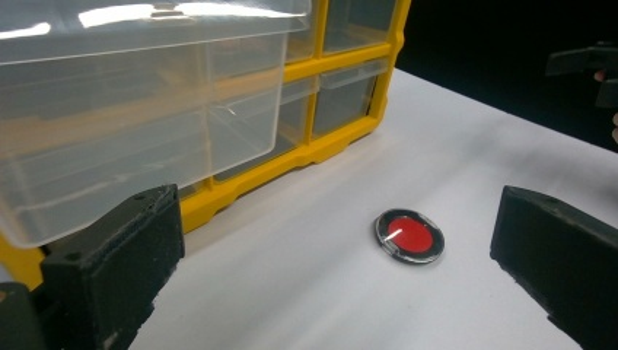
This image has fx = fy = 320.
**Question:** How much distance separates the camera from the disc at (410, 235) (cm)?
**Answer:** 28.8 cm

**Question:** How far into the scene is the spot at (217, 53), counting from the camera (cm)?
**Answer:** 12.6 cm

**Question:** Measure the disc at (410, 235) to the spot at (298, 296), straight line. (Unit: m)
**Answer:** 0.118 m

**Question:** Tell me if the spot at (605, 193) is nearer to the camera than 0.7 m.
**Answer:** Yes

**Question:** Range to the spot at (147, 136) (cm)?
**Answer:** 12.4 cm

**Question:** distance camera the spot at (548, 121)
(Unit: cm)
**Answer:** 58.5 cm

